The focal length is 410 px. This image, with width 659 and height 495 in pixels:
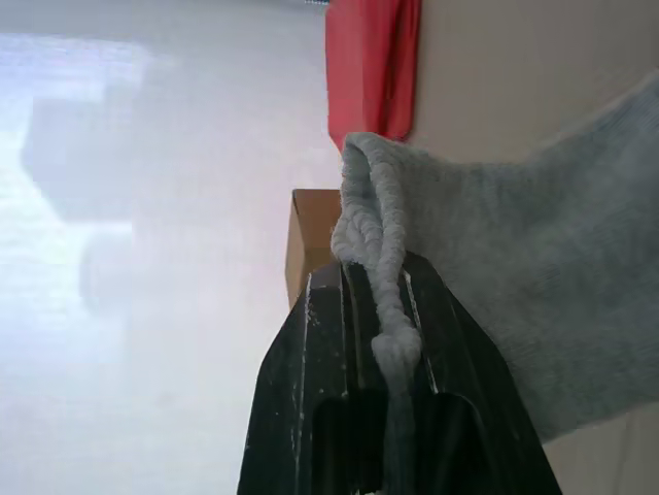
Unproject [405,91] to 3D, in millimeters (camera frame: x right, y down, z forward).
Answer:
(70, -142, 373)

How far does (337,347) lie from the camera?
61mm

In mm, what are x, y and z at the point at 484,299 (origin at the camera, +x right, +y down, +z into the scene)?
(36, 13, 94)

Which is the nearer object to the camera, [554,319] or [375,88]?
[554,319]

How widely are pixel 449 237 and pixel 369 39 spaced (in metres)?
0.34

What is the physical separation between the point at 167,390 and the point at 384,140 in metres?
0.76

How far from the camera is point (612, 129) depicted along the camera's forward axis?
10.9 centimetres

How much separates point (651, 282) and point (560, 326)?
1.06 inches

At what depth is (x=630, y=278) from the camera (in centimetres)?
9.7

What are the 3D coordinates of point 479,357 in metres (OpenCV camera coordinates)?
(0.023, 0.017, 0.061)

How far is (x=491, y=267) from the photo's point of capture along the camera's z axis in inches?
3.90

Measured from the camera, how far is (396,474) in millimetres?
61

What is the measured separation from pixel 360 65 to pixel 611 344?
374mm

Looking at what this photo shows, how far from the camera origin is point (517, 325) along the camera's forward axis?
9.0 cm

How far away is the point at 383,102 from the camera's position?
1.289 ft

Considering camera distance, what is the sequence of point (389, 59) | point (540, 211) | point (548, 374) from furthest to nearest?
point (389, 59), point (540, 211), point (548, 374)

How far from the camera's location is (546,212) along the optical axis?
10.6cm

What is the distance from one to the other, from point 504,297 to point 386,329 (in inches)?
1.73

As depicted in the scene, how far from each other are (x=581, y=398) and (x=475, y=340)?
0.04 m

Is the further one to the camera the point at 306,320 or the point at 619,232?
the point at 619,232

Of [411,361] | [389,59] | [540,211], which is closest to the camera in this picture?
[411,361]

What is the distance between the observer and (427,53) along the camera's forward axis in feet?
1.11

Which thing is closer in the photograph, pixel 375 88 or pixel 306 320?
pixel 306 320
